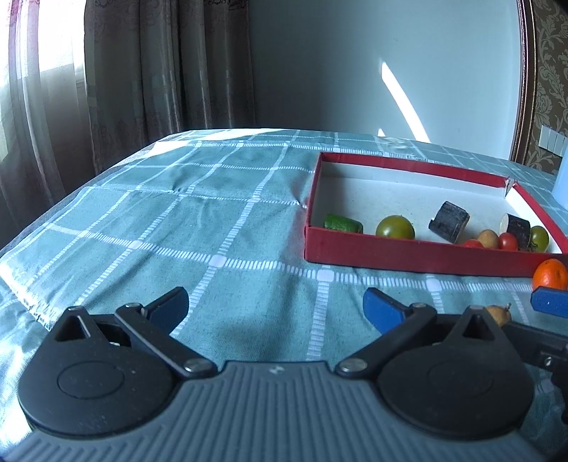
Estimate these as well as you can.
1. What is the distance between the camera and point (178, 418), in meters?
0.041 m
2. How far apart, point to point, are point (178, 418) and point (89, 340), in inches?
1.6 in
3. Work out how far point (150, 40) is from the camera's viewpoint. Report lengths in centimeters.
61.9 cm
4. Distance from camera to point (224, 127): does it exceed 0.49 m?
Yep
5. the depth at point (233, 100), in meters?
1.132 m
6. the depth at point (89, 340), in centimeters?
6.0 cm
